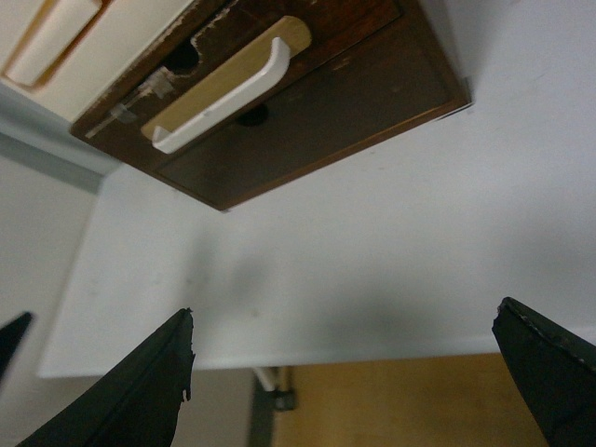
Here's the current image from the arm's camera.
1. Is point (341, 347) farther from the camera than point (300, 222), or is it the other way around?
Point (300, 222).
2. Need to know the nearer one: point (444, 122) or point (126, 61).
Point (126, 61).
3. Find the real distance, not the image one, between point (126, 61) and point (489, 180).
About 12.7 inches.
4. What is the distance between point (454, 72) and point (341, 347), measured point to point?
About 10.2 inches.
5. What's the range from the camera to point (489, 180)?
About 12.2 inches.
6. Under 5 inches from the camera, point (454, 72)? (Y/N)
N.
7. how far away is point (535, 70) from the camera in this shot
About 12.6 inches.
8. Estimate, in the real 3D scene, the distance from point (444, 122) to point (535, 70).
About 3.3 inches.
